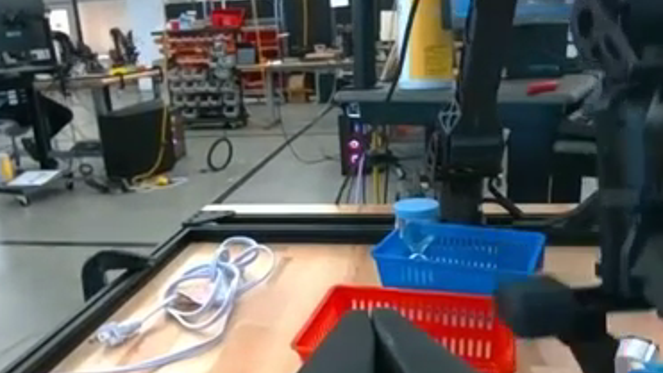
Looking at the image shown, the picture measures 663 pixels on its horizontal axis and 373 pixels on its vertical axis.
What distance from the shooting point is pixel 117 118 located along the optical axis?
13.960 ft

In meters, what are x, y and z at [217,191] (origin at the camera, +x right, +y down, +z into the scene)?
(-0.800, 0.043, 4.041)

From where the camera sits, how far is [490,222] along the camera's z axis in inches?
30.41

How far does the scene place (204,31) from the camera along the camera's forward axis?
5.12m

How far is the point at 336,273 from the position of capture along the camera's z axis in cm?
66.0

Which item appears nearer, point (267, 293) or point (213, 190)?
point (267, 293)

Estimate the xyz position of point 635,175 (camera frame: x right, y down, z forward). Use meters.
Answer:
(0.172, -0.006, 0.331)

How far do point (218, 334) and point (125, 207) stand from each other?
11.473ft

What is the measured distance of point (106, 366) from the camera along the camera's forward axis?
1.585 ft

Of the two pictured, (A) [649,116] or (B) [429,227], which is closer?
(A) [649,116]

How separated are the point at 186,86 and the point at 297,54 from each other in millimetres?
1034

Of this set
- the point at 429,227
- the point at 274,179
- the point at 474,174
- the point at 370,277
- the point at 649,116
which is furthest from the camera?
the point at 274,179

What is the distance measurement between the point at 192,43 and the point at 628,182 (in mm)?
5170

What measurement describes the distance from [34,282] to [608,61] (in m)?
2.90

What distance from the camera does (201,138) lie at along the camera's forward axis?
5.61 meters

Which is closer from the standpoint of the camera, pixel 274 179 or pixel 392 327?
pixel 392 327

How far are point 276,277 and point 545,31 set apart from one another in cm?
88.4

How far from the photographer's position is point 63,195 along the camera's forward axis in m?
4.13

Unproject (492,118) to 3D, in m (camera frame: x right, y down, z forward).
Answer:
(0.183, -0.076, 0.670)

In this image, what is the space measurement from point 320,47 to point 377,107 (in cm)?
425.5

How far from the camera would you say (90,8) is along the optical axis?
507.0cm

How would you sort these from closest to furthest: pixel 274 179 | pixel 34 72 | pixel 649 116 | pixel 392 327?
pixel 392 327 < pixel 649 116 < pixel 34 72 < pixel 274 179

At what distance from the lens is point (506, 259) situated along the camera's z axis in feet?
1.97
